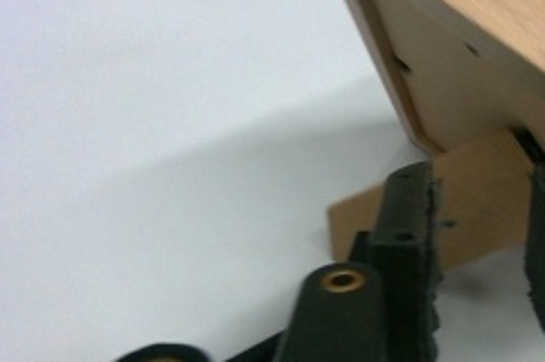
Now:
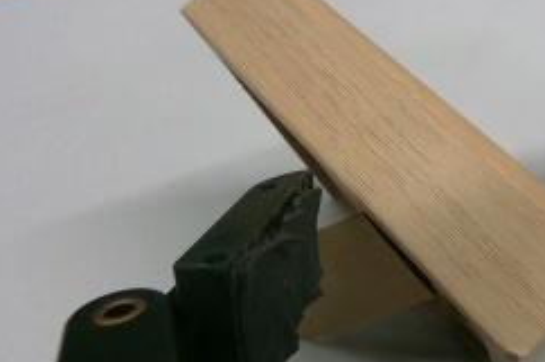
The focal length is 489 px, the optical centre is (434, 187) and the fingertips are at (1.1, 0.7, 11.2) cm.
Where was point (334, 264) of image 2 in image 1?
[459, 193]
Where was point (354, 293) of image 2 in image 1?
[482, 223]
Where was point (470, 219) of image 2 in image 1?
out of view
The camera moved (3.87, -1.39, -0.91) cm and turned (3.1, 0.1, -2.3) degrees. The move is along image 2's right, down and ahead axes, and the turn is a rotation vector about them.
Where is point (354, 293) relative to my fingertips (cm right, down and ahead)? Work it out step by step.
Match in image 1: (482, 223)
Lens distortion: small
Without the rotation = (482, 223) rotated by (-3.1, -0.1, 2.3) degrees = (479, 252)
Disparity in x = 479 - 354 = 125 px
Pixels from centre = 479 - 434 = 45 px
Depth = (focal length * move right - pixels from centre * move ahead) / disparity = (489 * 3.87 - 45 * (-0.91)) / 125 = (1892.43 - (-40.95)) / 125 = 1933.38 / 125 = 15.5 cm
Right of the camera = (x - centre x) * depth / focal length = (354 - 434) * 15.5 / 489 = -2.5 cm
Down from the camera = (y - centre y) * depth / focal length = (293 - 187) * 15.5 / 489 = 3.4 cm
Offset = (right, down, depth) - fingertips = (-2.5, 3.4, 15.5) - (1.1, 0.7, 11.2) = (-3.6, 2.7, 4.3) cm
Between the fingers? no
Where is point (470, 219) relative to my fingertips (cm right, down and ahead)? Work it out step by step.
Match in image 1: out of view, so can't triangulate
Estimated depth ≈ 9.2 cm
Right of the camera = (x - centre x) * depth / focal length = (470 - 434) * 9.2 / 489 = 0.7 cm
Down from the camera = (y - centre y) * depth / focal length = (219 - 187) * 9.2 / 489 = 0.6 cm
Offset = (right, down, depth) - fingertips = (0.7, 0.6, 9.2) - (1.1, 0.7, 11.2) = (-0.4, -0.1, -2.0) cm
Between the fingers? yes
